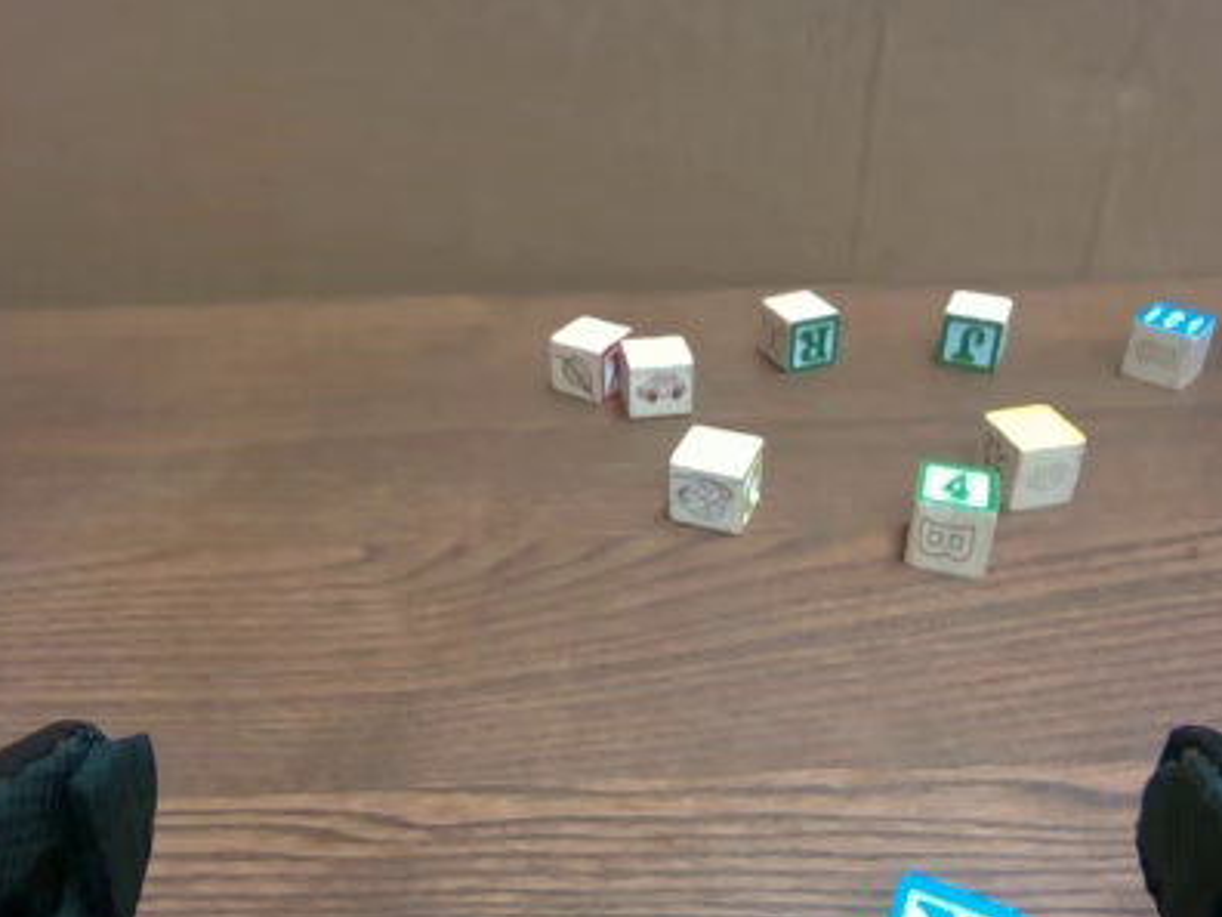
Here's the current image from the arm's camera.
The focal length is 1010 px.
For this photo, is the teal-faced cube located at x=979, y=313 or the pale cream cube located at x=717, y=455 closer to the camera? the pale cream cube
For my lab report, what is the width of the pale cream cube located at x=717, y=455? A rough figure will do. 3 cm
